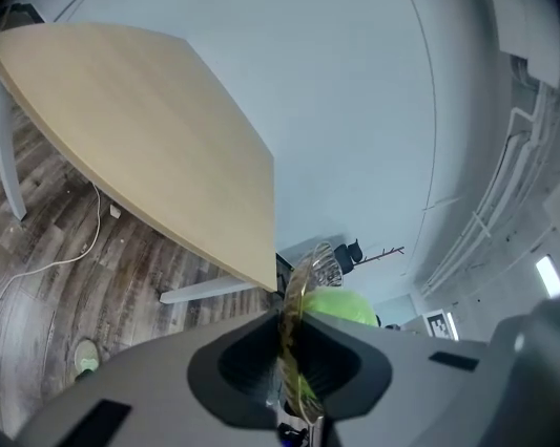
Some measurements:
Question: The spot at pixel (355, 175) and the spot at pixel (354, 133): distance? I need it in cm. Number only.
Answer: 38.0

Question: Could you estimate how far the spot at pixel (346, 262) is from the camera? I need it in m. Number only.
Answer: 1.757

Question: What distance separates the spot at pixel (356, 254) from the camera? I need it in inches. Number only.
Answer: 69.3

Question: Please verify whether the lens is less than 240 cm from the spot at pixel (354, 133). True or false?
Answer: true

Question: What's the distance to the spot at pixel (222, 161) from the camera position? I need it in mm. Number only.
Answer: 493

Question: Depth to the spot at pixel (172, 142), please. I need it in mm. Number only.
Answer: 317

